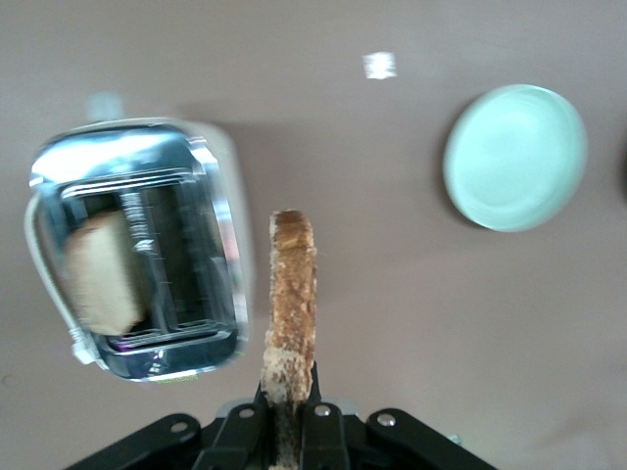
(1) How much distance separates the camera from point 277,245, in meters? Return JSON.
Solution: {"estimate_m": 0.15}
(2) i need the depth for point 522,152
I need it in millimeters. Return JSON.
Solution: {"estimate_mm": 538}
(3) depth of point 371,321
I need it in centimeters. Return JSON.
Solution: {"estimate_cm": 60}
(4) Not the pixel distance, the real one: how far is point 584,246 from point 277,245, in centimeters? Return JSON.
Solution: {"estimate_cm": 64}
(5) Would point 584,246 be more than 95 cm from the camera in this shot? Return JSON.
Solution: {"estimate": false}
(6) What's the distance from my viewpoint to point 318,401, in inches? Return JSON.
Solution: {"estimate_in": 5}
